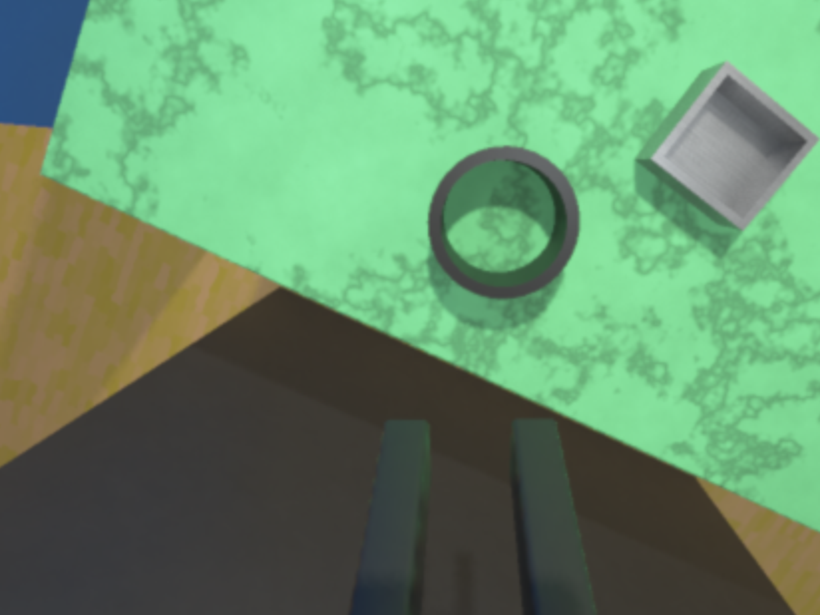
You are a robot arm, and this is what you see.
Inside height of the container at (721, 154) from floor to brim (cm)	3
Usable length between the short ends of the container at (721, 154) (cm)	6
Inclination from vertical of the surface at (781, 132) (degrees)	3
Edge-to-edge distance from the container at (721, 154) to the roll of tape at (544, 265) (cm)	5
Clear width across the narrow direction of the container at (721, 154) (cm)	6
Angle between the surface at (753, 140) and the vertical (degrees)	89
